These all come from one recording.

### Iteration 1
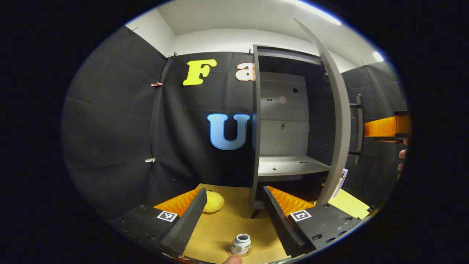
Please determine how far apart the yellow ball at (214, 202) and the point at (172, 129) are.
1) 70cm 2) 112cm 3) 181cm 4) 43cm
1
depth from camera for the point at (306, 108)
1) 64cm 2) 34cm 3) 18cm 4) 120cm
1
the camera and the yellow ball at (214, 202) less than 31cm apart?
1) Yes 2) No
2
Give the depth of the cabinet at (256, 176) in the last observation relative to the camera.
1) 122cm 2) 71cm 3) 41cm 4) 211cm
3

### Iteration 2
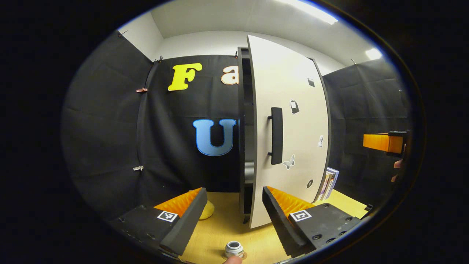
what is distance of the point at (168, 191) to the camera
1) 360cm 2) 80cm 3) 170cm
2
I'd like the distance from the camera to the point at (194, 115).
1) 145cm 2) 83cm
2
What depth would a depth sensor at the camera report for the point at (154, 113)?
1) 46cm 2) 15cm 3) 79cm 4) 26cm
3
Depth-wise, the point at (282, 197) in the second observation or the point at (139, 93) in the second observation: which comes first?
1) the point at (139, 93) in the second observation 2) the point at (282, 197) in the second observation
2
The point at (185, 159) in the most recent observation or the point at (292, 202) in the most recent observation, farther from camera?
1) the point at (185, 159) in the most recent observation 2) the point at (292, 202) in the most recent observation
1
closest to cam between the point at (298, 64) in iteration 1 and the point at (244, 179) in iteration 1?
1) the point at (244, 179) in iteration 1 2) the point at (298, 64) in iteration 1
2
